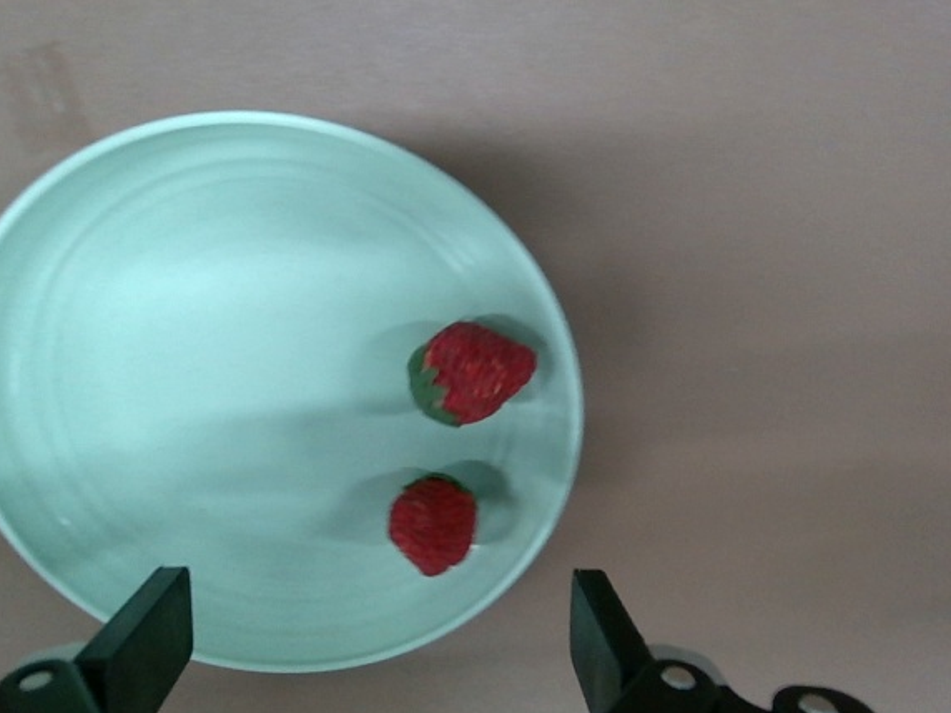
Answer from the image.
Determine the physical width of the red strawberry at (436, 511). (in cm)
Around 3.1 centimetres, I'd say.
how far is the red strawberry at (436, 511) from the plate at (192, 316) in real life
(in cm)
About 10.6 centimetres.
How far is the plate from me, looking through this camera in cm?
About 21.5 centimetres.
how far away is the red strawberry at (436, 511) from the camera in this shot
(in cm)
It's about 22.2 centimetres away.
